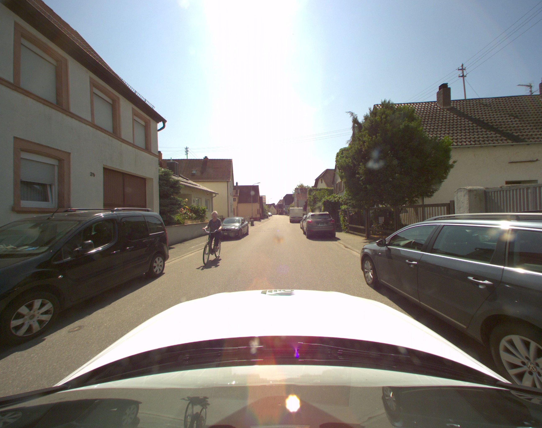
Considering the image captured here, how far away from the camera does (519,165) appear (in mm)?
10106

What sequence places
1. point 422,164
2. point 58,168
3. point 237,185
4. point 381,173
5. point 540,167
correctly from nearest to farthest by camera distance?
point 58,168
point 422,164
point 381,173
point 540,167
point 237,185

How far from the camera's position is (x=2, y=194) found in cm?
446

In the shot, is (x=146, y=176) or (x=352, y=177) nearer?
(x=146, y=176)

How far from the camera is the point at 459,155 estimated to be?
33.7 ft

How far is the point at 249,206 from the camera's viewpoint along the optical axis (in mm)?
49553

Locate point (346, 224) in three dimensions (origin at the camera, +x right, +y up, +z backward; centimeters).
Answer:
(540, -88, -1524)

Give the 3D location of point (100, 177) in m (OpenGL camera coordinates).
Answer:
(-5.92, 1.18, -6.89)

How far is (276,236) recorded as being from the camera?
1438cm

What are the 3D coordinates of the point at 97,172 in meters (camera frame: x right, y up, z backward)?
(-5.93, 1.32, -6.80)

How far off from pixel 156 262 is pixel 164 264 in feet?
1.04

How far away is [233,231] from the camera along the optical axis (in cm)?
1355

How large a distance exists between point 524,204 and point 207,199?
915 inches

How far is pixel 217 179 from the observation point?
29900 millimetres

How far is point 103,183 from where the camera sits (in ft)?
23.1

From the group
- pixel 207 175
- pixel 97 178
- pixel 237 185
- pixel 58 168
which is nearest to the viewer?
pixel 58 168

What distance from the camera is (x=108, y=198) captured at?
7.64 meters

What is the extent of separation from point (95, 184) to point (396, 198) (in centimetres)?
1160

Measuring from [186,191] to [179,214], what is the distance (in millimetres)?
6054

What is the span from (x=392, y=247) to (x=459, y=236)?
143 cm

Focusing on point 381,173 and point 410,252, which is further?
point 381,173

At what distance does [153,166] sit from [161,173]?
84cm

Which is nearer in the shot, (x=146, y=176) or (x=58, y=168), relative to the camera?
(x=58, y=168)
